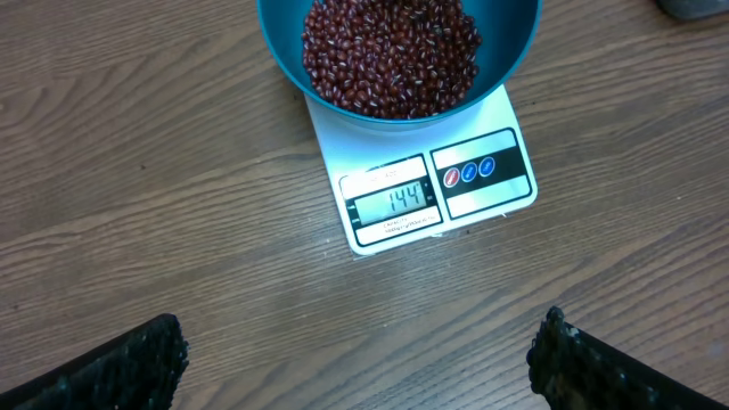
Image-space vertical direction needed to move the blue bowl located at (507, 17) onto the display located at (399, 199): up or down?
down
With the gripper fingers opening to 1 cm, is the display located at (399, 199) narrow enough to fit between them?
Nope.
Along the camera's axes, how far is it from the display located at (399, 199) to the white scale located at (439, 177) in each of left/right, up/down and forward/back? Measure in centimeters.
right 3, up 2 and forward 0
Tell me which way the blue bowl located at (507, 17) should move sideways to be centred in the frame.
left
